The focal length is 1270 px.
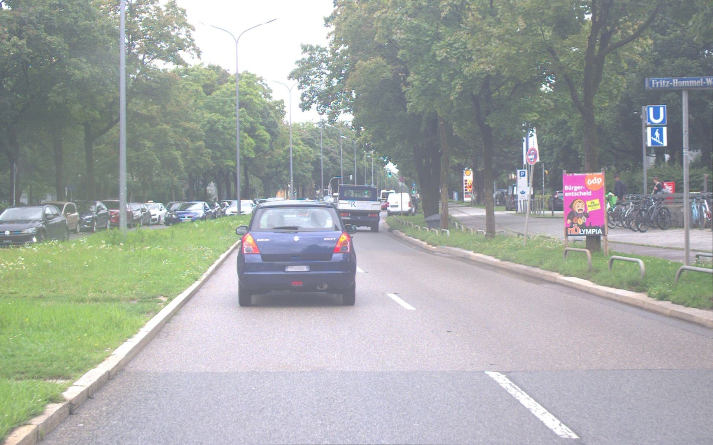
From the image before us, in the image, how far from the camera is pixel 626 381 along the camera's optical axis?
10.7 metres

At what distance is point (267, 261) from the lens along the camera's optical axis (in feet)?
55.9

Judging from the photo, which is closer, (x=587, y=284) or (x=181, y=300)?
(x=181, y=300)

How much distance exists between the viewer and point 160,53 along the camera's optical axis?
78.0 meters

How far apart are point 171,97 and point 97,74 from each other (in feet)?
54.9

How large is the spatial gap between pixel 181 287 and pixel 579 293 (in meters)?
6.42

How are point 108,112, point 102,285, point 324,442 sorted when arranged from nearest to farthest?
point 324,442 → point 102,285 → point 108,112

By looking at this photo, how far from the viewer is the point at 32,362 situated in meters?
11.0

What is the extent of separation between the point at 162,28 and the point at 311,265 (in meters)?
60.5

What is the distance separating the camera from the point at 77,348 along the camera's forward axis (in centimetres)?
1177

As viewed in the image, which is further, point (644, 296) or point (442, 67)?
point (442, 67)

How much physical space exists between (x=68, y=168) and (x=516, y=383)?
63.1 meters

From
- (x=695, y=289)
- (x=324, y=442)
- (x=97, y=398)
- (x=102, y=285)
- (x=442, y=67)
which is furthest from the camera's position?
(x=442, y=67)

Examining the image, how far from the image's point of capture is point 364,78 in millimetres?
56179

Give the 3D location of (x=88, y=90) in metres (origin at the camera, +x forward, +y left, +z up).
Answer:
(60.89, 12.71, 6.05)

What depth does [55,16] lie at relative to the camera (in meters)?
59.1

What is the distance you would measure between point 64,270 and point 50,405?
13.7 m

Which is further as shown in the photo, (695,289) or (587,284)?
(587,284)

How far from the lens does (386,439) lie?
26.4ft

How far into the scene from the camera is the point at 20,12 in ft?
235

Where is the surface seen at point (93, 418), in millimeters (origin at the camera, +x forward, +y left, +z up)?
(8770, 1794, -1374)

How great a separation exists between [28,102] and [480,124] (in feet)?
102

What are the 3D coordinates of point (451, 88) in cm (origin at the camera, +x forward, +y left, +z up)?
(3407, -261, 347)
